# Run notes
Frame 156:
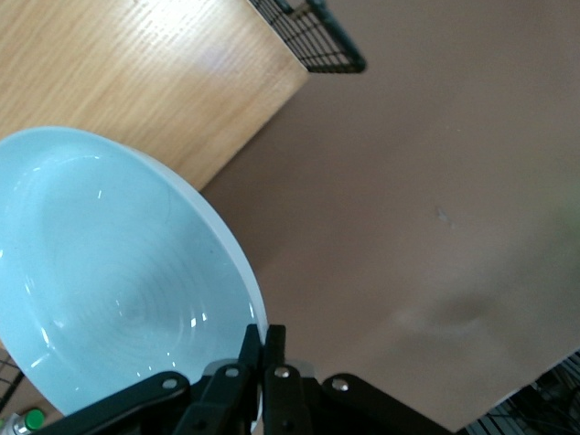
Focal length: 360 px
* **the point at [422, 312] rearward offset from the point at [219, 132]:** 304 mm.
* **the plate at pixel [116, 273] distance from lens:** 190 mm.
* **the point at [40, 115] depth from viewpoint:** 199 mm.
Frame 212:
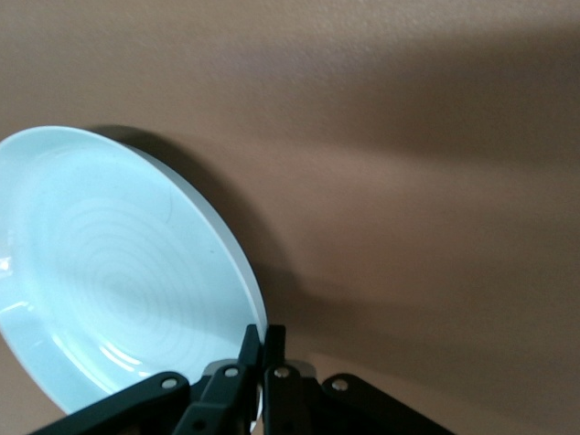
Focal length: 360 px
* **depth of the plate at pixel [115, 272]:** 189 mm.
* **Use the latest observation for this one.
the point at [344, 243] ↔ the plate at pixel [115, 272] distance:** 128 mm.
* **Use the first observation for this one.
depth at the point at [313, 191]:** 418 mm.
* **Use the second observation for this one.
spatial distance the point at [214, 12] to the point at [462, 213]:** 110 mm.
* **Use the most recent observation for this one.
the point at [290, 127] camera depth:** 129 mm.
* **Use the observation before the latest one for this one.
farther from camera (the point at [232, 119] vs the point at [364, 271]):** The point at [364, 271].
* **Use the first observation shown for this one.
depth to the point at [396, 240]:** 464 mm.
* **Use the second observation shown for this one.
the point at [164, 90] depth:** 144 mm.
